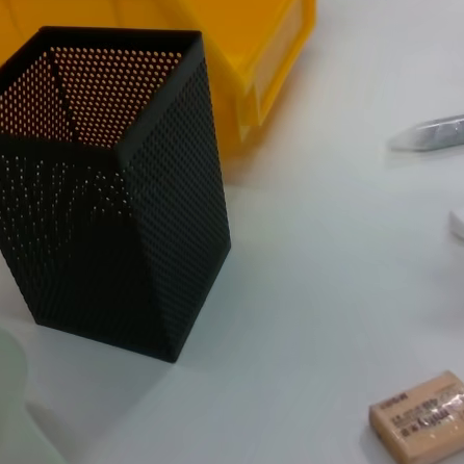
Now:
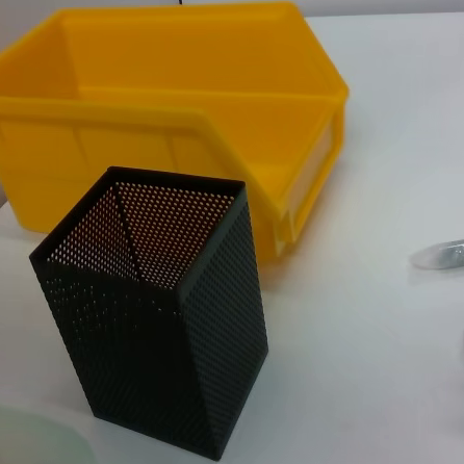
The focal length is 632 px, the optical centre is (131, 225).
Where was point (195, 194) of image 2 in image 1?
[143, 54]
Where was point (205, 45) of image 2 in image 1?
out of view
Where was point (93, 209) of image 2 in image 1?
[23, 77]
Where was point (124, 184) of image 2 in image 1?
[60, 50]
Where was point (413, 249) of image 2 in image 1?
[391, 134]
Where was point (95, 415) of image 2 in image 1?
[37, 322]
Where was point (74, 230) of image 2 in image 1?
[0, 98]
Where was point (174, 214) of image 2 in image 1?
[120, 83]
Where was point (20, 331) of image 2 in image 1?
out of view
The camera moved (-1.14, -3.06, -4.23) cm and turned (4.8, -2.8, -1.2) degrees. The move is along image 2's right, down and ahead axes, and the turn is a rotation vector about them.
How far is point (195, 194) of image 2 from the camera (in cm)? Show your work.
Same point in image 1: (143, 54)
Lens distortion: small
Corrected for the turn = (143, 54) rotated by (-4.8, 2.8, 1.2) degrees = (176, 110)
Disparity in y = 110 - 194 = -84 px
Pixels from centre = 110 - 225 = -115 px
Depth = (focal length · move down - pixels from centre · move ahead) / disparity = (632 · (-3.06) - (-115) · (-4.23)) / (-84) = (-1933.92 - 486.45) / (-84) = -2420.37 / (-84) = 28.8 cm
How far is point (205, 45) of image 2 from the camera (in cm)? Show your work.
Same point in image 1: out of view, so can't triangulate
Estimated depth ≈ 43.4 cm
